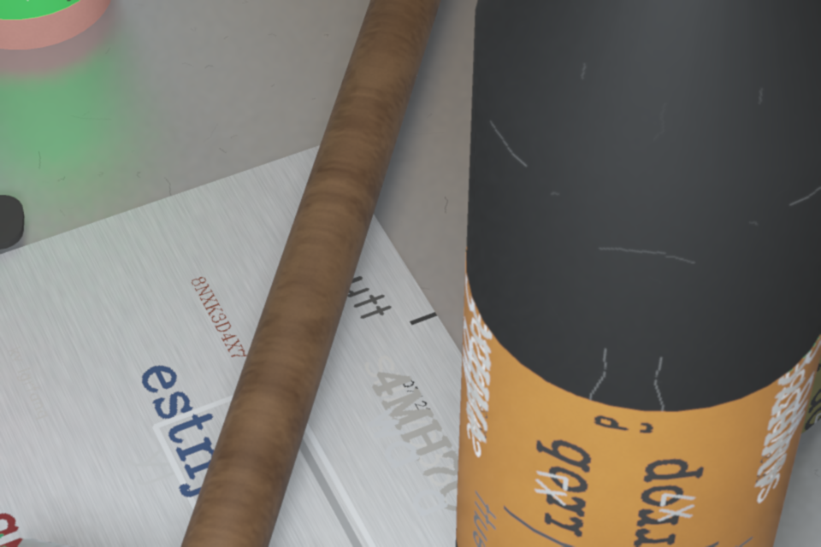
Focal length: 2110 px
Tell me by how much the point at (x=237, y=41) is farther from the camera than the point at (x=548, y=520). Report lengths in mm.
256 mm
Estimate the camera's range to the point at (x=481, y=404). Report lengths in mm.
517 mm
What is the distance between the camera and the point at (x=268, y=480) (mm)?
625 mm
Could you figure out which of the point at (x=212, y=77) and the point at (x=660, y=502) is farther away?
the point at (x=212, y=77)
